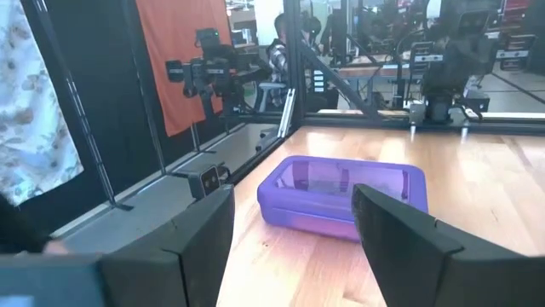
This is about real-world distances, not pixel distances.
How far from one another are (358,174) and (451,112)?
16.84 inches

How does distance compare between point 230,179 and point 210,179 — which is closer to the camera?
point 210,179

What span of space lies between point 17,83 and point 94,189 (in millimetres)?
808

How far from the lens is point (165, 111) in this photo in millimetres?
2431

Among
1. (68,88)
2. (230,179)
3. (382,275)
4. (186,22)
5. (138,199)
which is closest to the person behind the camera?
(382,275)

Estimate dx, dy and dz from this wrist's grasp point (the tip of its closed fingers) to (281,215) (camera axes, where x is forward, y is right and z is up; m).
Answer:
(0.257, 0.002, -0.063)

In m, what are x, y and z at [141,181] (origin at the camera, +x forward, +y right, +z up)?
(2.297, -1.080, -0.230)

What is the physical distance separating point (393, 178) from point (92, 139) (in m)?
2.085

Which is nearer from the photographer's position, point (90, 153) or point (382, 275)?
point (382, 275)

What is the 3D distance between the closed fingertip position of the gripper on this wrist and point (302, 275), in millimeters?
228

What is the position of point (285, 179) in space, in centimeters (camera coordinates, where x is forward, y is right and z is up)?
(41.8, 2.1, -3.9)

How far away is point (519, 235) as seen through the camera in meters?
0.324

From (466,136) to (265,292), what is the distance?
0.572 metres

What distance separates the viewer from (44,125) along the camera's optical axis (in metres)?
1.606

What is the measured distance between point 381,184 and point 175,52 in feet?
8.246

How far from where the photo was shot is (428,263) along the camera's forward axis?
64mm

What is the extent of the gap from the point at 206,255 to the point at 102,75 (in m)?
2.303

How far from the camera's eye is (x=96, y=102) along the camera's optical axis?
1.937 meters

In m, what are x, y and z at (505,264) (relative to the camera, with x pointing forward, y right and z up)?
(0.046, 0.039, -0.018)

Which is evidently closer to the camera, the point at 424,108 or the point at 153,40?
the point at 424,108

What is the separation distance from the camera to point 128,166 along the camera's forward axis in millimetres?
2179

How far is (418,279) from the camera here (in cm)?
6.8

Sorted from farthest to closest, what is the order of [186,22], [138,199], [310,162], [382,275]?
1. [186,22]
2. [138,199]
3. [310,162]
4. [382,275]

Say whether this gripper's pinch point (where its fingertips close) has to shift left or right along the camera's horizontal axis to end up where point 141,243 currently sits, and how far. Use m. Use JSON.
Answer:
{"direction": "left", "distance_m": 0.040}

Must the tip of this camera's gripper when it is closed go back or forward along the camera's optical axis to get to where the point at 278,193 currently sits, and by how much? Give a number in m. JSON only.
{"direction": "forward", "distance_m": 0.248}

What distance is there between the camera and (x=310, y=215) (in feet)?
1.121

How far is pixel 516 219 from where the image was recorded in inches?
13.85
